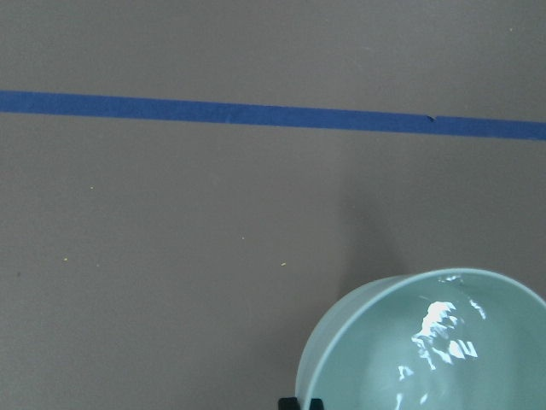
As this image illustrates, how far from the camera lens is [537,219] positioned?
229mm

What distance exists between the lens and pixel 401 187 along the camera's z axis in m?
0.217

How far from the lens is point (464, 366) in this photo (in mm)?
207

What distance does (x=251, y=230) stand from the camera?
208 millimetres

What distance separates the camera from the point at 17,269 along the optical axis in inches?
7.69

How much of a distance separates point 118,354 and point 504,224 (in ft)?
0.735

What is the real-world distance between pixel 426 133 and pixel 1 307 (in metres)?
0.238

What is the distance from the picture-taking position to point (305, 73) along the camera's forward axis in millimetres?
204

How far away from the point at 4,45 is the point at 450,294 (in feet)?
0.826

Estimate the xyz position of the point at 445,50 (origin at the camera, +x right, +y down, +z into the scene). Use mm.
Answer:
(93, -84, 213)

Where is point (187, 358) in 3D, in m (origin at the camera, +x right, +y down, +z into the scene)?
(-0.046, 0.080, 0.210)

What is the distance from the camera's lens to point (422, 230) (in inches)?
8.68

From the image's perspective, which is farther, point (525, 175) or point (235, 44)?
point (525, 175)

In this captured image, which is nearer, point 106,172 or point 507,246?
point 106,172

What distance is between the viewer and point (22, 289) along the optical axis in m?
0.196

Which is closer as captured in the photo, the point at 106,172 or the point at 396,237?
the point at 106,172

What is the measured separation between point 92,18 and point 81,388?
18.5 cm

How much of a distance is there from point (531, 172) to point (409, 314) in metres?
0.109

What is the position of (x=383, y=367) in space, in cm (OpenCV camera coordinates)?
(5.8, 8.4, 20.8)

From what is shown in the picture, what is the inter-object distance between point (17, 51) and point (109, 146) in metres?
0.060

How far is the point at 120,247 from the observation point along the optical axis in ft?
0.658
